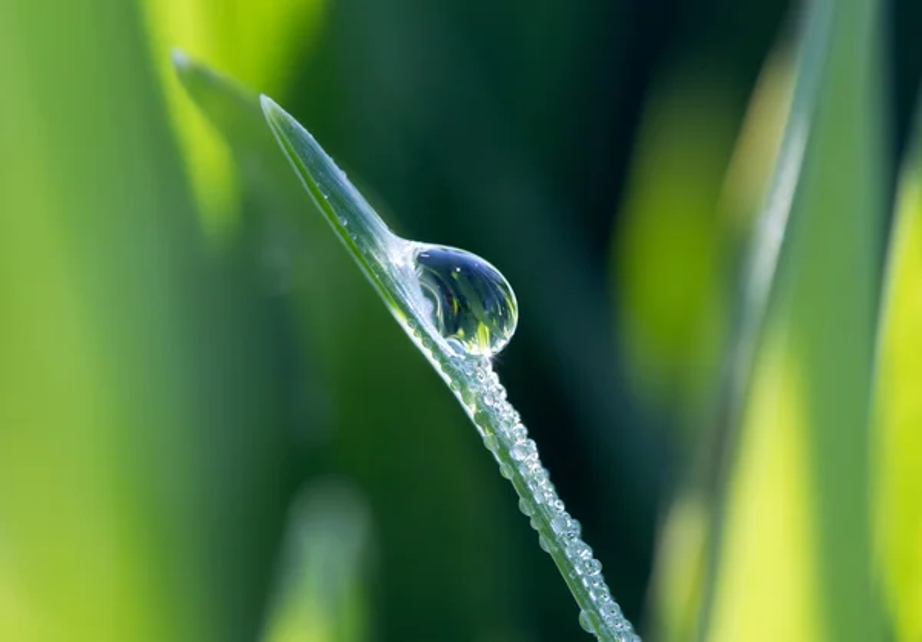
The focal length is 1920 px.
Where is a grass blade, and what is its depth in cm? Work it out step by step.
Location: (452, 369)
Endpoints: (263, 97), (632, 636)
Size in pixels = sqrt((632 - 263)^2 + (636 - 97)^2) = 653 px
Actual size: about 1.4 cm
Distance from the camera = focal length * actual size / size in pixels = 1920 * 1.4 / 653 = 4.1 cm
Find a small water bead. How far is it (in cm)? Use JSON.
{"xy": [467, 300], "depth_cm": 4.4}
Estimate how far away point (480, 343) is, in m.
0.04
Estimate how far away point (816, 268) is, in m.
0.05
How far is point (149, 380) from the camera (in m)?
0.07
